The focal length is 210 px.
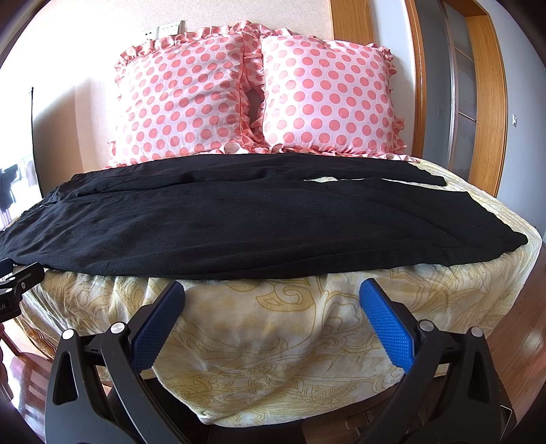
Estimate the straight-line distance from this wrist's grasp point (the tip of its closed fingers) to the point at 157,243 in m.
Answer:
0.095

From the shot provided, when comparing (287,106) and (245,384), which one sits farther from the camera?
(287,106)

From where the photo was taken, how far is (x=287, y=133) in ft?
1.601

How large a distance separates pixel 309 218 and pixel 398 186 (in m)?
0.154

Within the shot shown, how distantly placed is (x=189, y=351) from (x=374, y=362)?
0.107 meters

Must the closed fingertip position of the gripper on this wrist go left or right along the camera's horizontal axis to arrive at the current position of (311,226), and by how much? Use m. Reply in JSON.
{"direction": "right", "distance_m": 0.030}

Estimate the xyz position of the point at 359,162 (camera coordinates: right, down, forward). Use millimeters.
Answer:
(177, -121, 390)

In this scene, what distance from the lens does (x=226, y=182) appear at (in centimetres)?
27.3

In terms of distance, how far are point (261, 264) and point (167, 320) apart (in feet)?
0.197

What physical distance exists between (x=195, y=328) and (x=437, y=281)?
0.156 metres

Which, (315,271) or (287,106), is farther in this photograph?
(287,106)

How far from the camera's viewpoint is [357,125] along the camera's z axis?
458mm

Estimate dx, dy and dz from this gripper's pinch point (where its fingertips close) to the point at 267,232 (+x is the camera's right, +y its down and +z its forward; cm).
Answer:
(-0.5, -2.9, 2.9)

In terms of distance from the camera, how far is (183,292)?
102 millimetres

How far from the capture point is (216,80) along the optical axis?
45.7 centimetres

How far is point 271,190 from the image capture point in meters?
0.231

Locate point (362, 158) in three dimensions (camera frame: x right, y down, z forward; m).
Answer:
(0.201, -0.142, 0.426)

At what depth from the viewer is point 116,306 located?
0.096m

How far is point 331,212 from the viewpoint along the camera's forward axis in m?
0.184

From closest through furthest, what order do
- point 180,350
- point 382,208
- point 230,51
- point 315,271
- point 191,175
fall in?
point 180,350 → point 315,271 → point 382,208 → point 191,175 → point 230,51

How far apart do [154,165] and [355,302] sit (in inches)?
17.02

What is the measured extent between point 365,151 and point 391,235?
16.60 inches

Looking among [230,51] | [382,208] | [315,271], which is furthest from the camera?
[230,51]

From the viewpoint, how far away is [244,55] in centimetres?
46.1

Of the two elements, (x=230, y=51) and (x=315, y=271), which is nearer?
(x=315, y=271)

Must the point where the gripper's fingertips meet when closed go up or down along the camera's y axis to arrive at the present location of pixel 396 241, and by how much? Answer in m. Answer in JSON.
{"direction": "up", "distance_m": 0.023}

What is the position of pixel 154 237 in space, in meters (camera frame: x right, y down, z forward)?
(-0.100, 0.013, 0.158)
